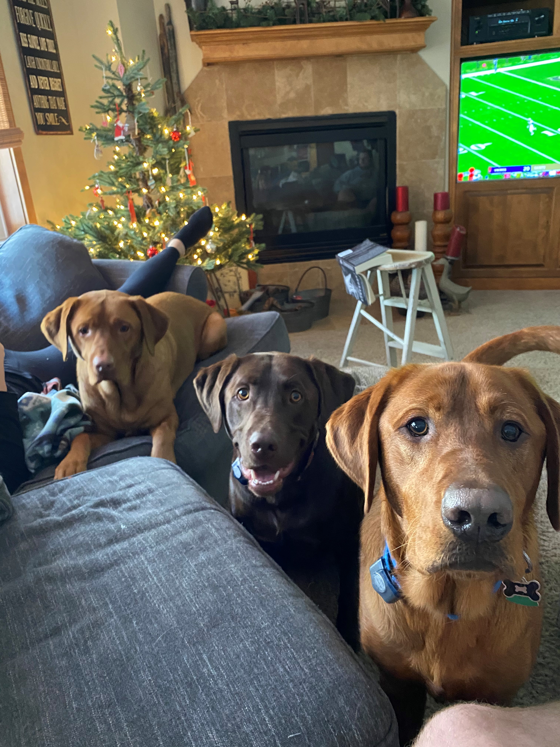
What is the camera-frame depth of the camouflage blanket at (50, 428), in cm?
163.8
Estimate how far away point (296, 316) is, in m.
4.258
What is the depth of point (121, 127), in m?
3.184
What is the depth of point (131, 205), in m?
3.324
